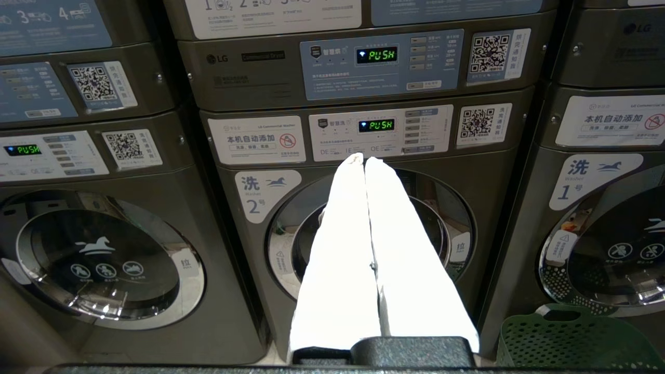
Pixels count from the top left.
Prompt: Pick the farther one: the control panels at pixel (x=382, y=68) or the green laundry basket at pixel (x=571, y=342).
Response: The green laundry basket

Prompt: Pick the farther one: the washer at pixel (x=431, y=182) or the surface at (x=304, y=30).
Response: The washer at pixel (x=431, y=182)

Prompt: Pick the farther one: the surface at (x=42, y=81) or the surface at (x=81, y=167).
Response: The surface at (x=81, y=167)

